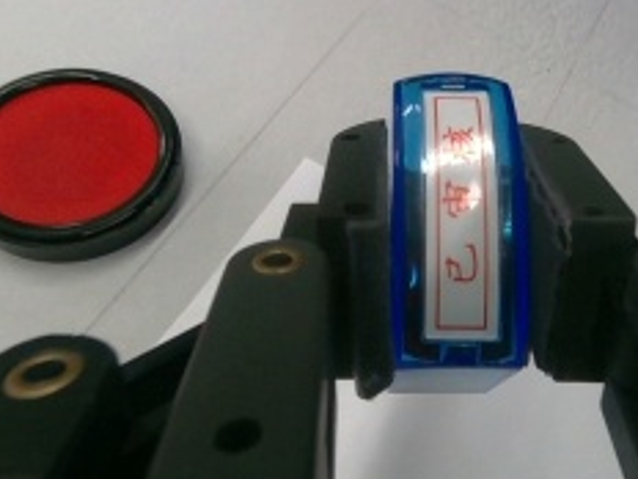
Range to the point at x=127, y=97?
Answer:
Depth: 216 millimetres.
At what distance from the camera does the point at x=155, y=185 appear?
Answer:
Approximately 199 millimetres.
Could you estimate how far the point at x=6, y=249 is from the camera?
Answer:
195 millimetres or so.
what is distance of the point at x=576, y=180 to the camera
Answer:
Looks like 88 millimetres.
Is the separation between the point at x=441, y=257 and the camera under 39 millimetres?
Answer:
no
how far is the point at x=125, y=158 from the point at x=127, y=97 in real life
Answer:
It's about 25 millimetres.
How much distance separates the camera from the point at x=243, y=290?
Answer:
Depth: 75 millimetres.
